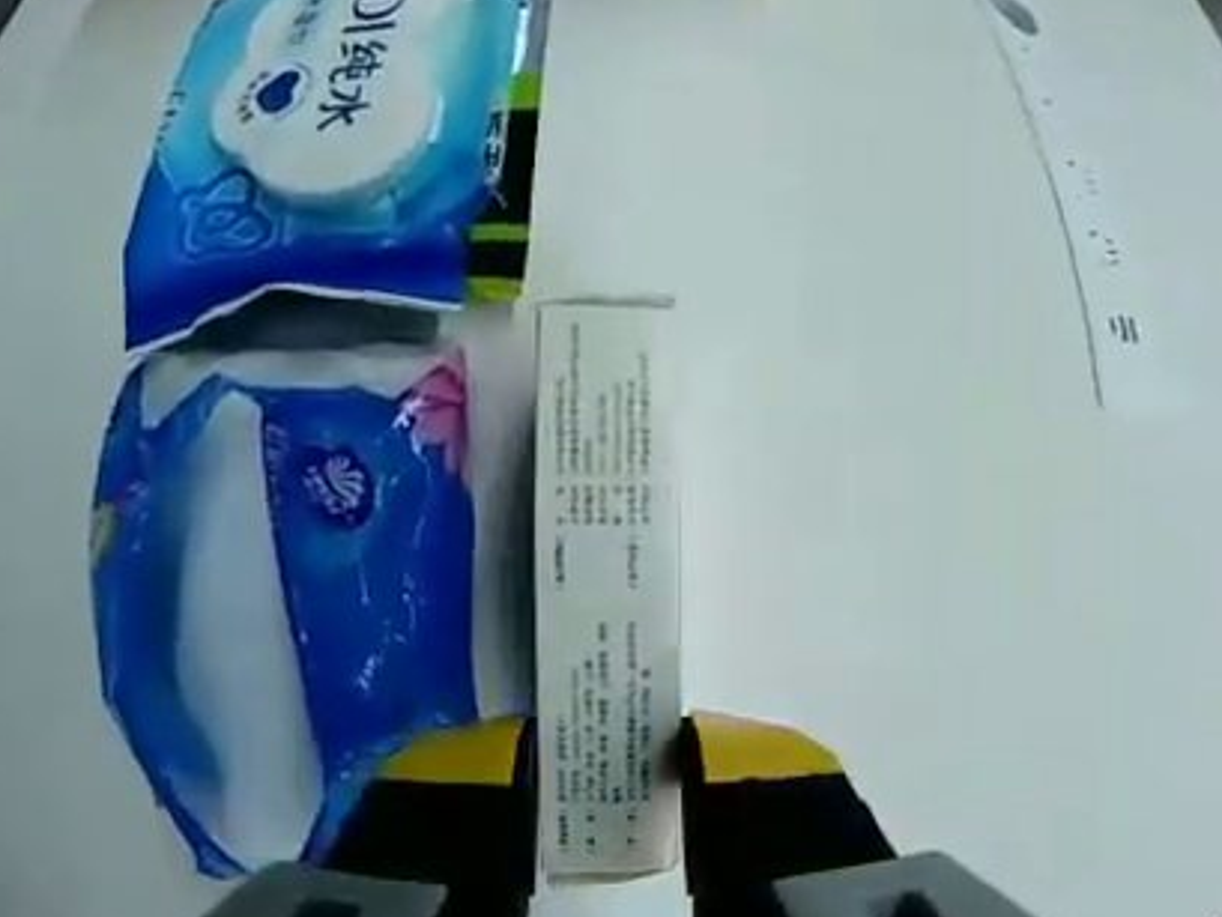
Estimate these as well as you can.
- If I'm looking through this camera, how far away is the darker blue soft pack at [276, 634]?
[a] 2.1 inches
[b] 4.2 inches
- b
- Is the slim white carton at [608, 545] small enough across to fit a 2 inches opening?
[a] Yes
[b] No
- a
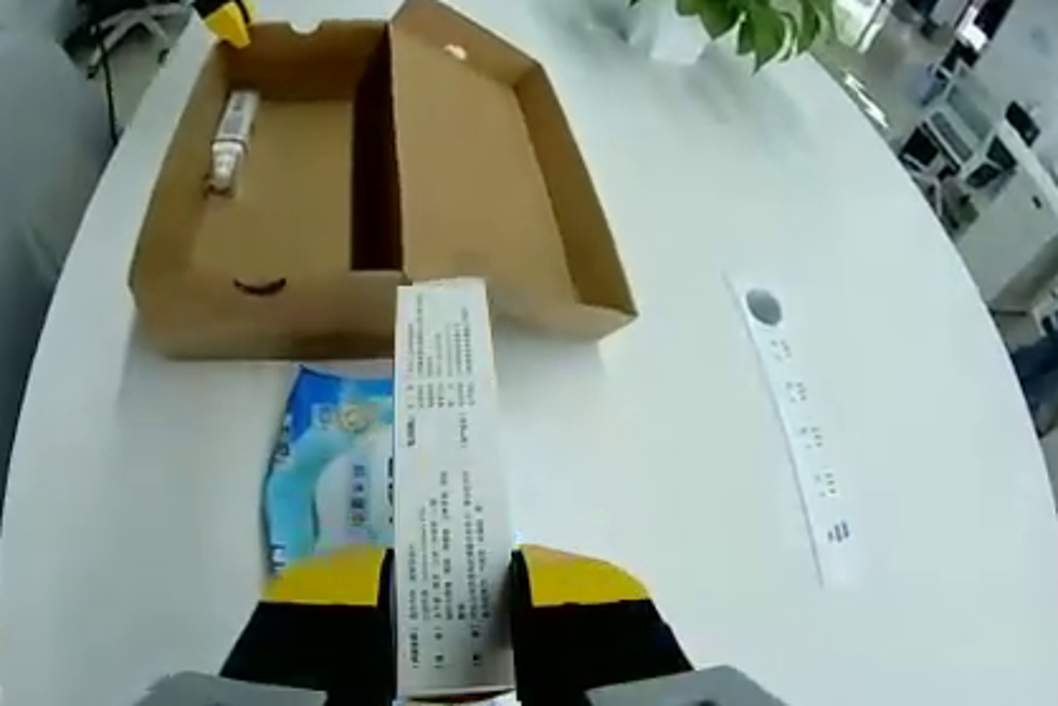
- If I'm looking through this camera, how far away is the white printed label strip at [454, 479]?
[a] 1.4 inches
[b] 2.6 inches
[c] 4.7 inches
- c
- Is the white printed label strip at [454, 479] small enough across to fit a 1.7 inches opening?
[a] No
[b] Yes
- b
